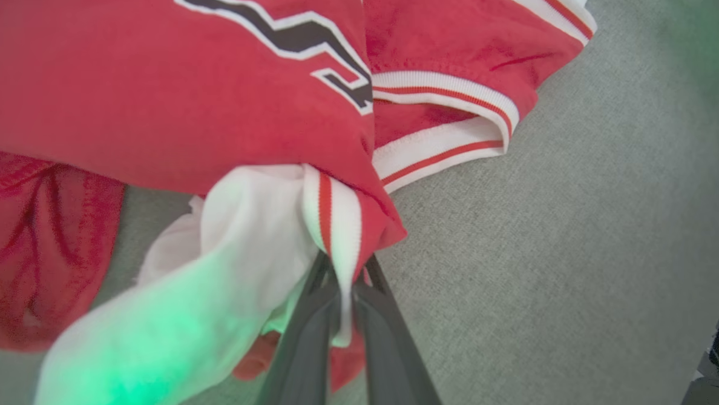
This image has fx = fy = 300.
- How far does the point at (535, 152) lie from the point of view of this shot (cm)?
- Depth: 16.0 centimeters.
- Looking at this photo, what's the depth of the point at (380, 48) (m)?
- I'd say 0.135 meters.
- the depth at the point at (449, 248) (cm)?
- The camera is 14.4 centimeters from the point at (449, 248).
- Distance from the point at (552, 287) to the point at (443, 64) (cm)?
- They're about 12.2 centimeters apart.
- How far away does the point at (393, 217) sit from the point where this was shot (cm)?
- 10.9 centimeters.
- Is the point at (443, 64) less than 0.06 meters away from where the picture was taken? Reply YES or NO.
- NO
